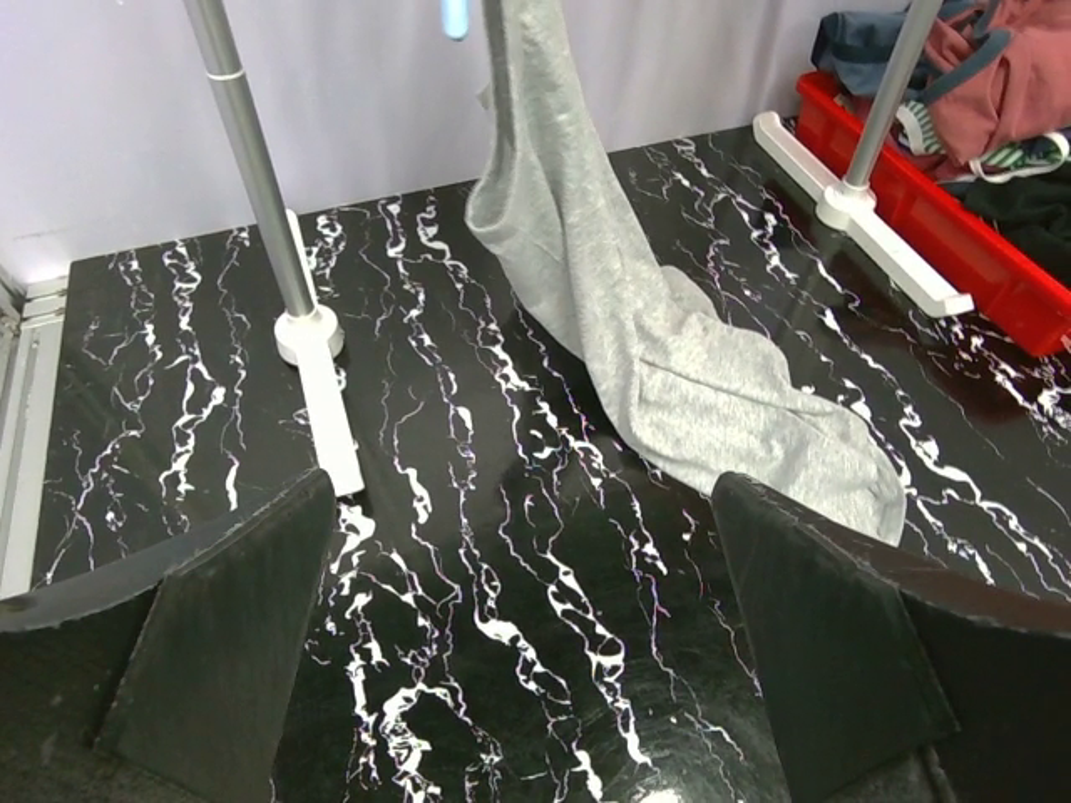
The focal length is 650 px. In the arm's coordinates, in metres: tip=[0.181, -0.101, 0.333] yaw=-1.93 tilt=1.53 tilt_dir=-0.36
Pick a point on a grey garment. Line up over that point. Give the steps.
Grey garment: at (696, 393)
Going straight down, the gripper lands at: (535, 758)
Error right in the picture ≈ 0.129 m
Error up in the picture ≈ 0.264 m
Picture right, in the arm's axes = (cos(yaw), sin(yaw)) = (cos(-1.93), sin(-1.93)) = (-0.352, -0.936)
Picture up, in the arm's axes = (-sin(yaw), cos(yaw)) = (0.936, -0.352)
Move = error right × picture right + error up × picture up = 0.129 × (-0.352, -0.936) + 0.264 × (0.936, -0.352) = (0.202, -0.214) m
New position = tip + move = (0.181, -0.101) + (0.202, -0.214) = (0.383, -0.315) m
Length of the move = √(0.202² + (-0.214)²) = 0.294 m
Lined up to begin with (within 0.02 m)? 0.294 ≥ 0.02, so no
